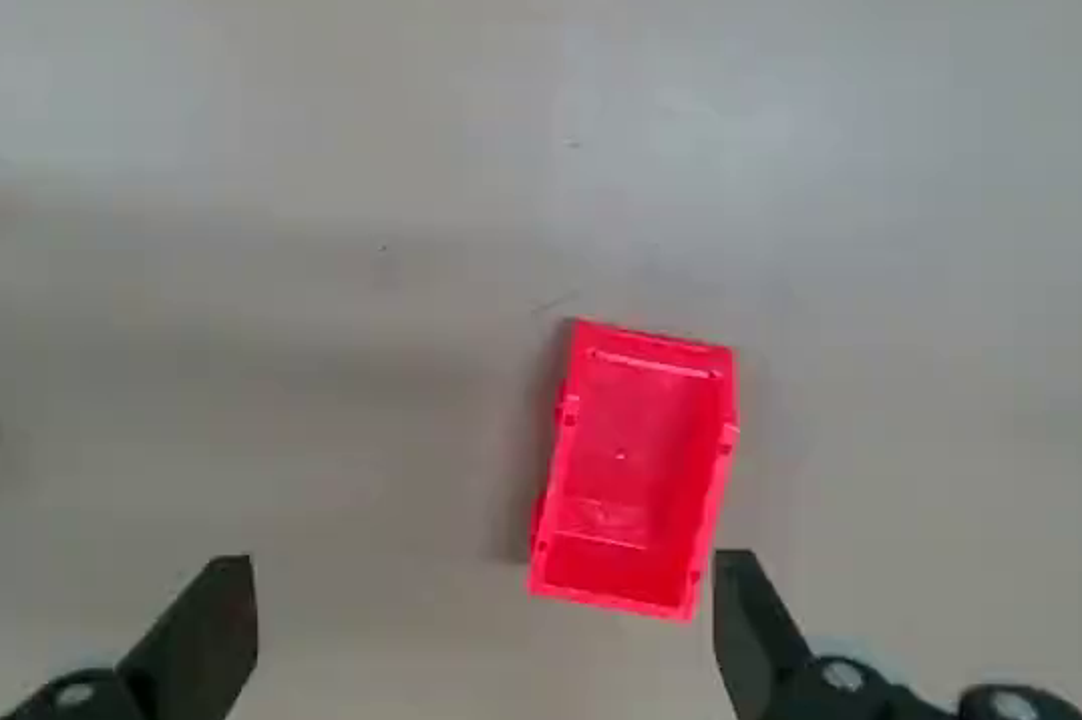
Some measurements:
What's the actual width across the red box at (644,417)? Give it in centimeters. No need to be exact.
11
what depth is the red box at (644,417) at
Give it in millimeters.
559
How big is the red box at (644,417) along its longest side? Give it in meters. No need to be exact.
0.19
